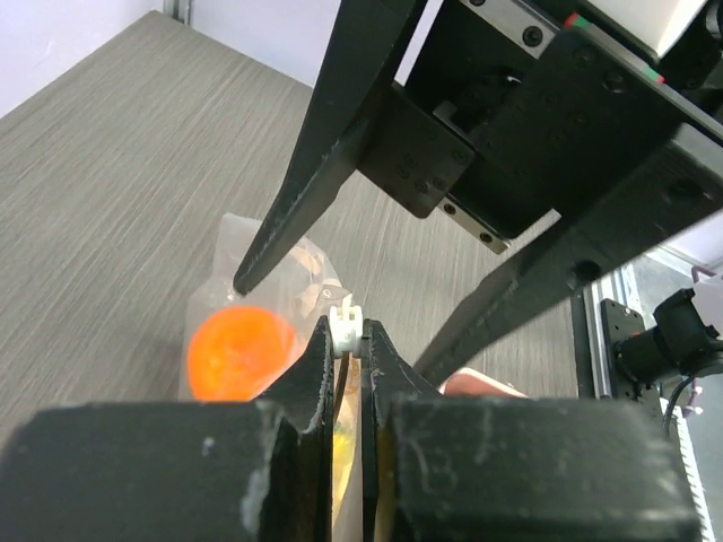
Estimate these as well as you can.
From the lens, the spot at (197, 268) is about 0.435 m away.
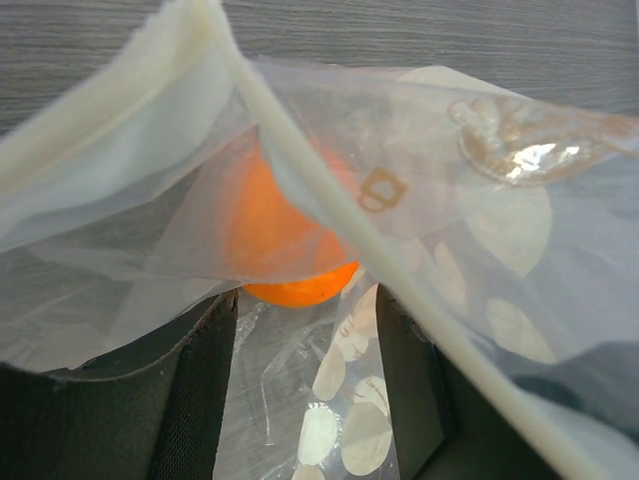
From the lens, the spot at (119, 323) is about 0.197 m away.
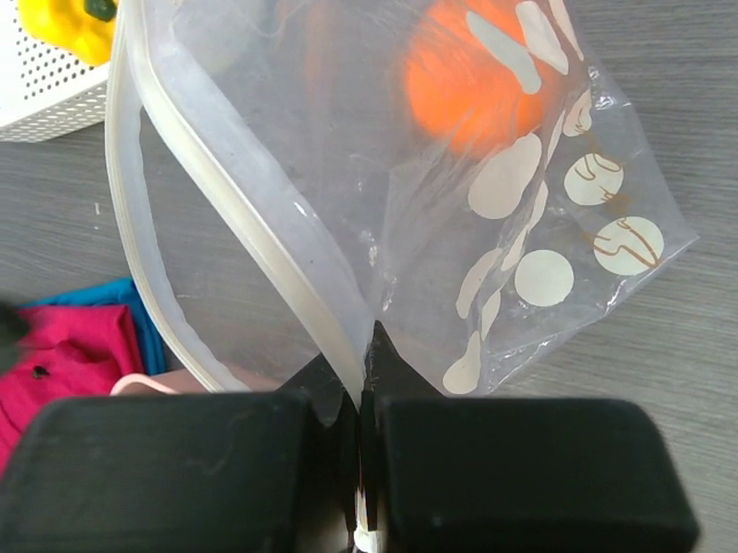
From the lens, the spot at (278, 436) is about 0.034 m away.
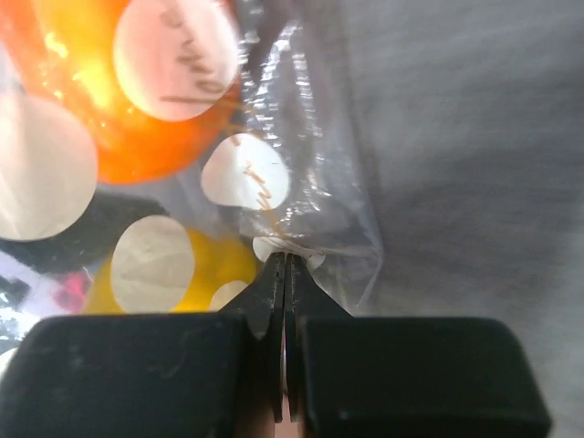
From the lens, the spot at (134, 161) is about 0.126 m away.
